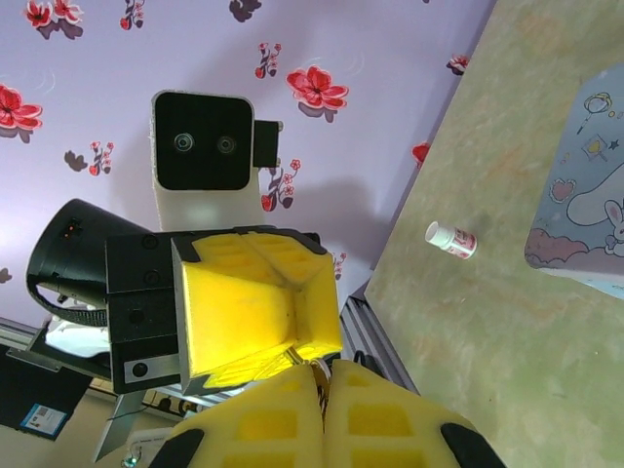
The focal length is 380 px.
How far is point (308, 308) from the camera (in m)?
0.102
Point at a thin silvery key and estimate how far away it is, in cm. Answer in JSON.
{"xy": [321, 377], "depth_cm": 8.2}
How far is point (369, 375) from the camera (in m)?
0.083
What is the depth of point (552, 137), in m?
0.367
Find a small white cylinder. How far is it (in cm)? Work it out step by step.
Location: (449, 239)
Edges: (426, 230), (475, 249)
Apparent size = √((475 - 426)² + (249 - 230)²) = 53 px
Real size ≈ 5.7 cm
Distance = focal length · real size / apparent size = 380 · 5.7 / 53 = 40.9 cm
